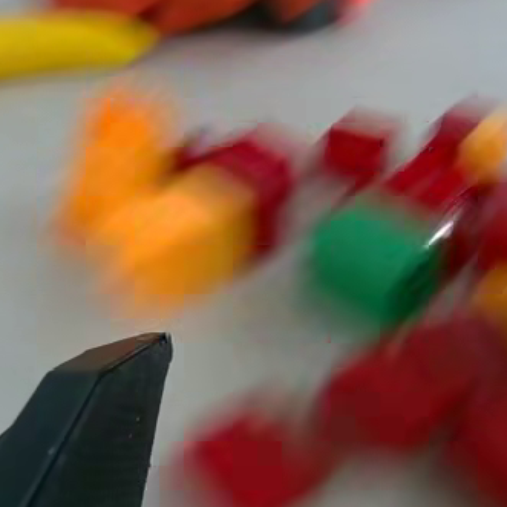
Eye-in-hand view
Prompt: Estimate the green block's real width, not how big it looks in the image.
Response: 4.6 cm

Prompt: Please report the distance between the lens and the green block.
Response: 19.2 cm

